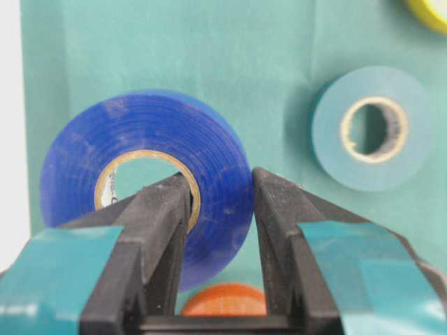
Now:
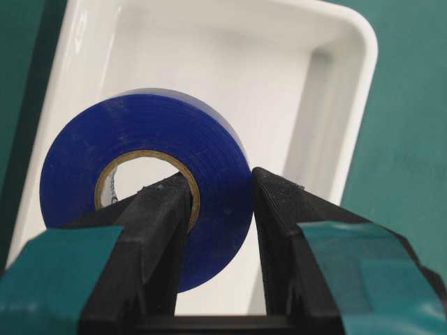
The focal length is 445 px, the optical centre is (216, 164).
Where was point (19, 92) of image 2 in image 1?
out of view
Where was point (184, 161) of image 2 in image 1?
moved
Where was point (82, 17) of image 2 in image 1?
out of view
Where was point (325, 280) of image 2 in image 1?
on the gripper
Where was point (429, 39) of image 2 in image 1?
out of view
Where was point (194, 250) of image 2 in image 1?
moved
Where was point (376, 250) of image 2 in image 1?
on the gripper
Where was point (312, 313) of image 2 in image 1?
on the gripper
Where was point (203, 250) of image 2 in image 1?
moved
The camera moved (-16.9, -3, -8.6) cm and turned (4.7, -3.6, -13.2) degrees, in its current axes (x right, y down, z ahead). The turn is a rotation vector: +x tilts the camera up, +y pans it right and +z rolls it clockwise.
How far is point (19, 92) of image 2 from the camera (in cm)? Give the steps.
Match in image 1: out of view, so can't triangulate
Depth by eye ~ 36.2 cm
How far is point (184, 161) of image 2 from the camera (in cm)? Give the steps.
Match in image 1: it moved, so can't triangulate
Depth by eye ~ 14.7 cm
